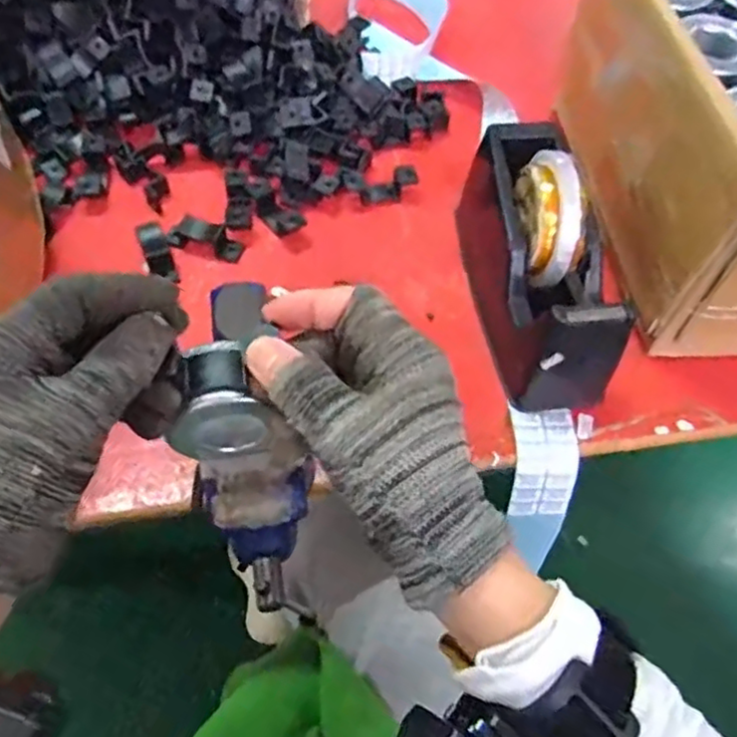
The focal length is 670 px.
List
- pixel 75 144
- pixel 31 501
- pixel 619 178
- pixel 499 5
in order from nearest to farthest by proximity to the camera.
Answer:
pixel 31 501 < pixel 619 178 < pixel 75 144 < pixel 499 5

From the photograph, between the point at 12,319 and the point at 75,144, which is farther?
the point at 75,144

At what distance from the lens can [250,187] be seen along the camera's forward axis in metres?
0.57

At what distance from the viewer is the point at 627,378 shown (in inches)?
19.69

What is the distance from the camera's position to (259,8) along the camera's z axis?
1.982ft

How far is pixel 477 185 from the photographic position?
1.792 feet

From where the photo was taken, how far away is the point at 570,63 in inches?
22.38

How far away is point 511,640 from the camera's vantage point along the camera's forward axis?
9.91 inches

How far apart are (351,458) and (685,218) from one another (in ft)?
1.00

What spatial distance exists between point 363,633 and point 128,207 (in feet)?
1.33

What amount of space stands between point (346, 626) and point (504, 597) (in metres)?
0.30

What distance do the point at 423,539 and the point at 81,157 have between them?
499 mm

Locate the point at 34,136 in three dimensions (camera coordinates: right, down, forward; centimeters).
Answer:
(-29.4, -20.4, 58.7)

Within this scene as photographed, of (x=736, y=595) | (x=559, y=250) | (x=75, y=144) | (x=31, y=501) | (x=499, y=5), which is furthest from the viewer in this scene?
(x=736, y=595)

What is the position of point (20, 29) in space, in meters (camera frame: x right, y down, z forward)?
(-0.302, -0.294, 0.578)

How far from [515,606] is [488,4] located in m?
0.77

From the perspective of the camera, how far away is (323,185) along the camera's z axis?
22.42 inches

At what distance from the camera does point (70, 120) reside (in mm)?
586

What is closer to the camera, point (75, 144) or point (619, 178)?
point (619, 178)

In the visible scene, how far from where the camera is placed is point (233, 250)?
546mm

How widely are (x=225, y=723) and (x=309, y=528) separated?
0.564 feet

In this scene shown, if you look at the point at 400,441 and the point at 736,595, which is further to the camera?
the point at 736,595

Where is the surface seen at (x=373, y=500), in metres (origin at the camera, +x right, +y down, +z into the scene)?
(0.002, 0.050, 0.252)
